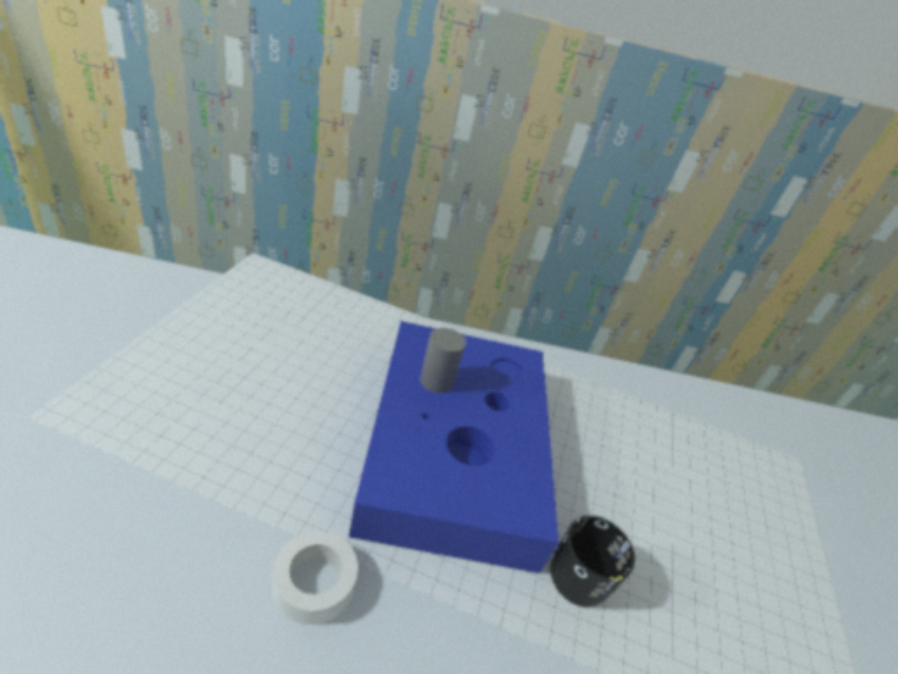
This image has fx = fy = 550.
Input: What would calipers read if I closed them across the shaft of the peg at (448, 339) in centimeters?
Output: around 2.8cm
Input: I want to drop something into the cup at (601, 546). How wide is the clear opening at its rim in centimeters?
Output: around 4.2cm
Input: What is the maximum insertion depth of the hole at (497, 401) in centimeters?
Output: around 1.6cm
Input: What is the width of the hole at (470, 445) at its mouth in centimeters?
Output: around 3.7cm
